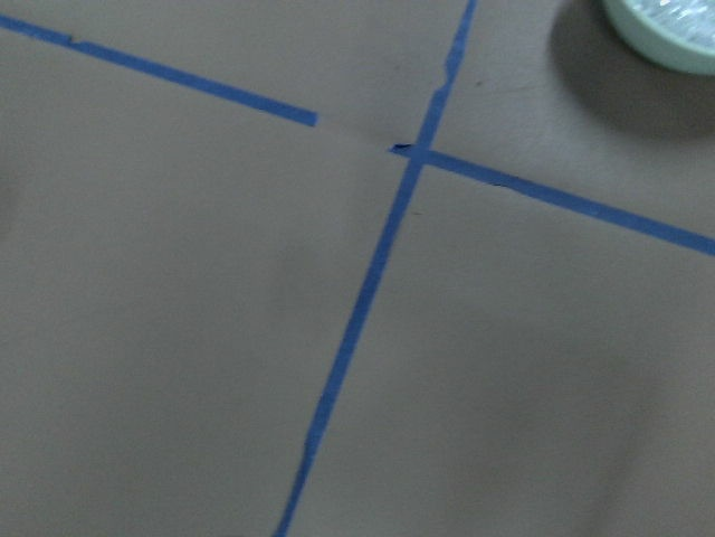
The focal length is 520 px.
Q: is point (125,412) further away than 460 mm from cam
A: No
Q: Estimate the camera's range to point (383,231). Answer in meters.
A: 0.328 m
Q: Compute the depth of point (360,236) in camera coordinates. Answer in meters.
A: 0.329 m
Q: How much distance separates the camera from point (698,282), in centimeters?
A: 30.2 cm
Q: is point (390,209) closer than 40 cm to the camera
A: Yes
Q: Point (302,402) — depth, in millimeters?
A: 319 mm
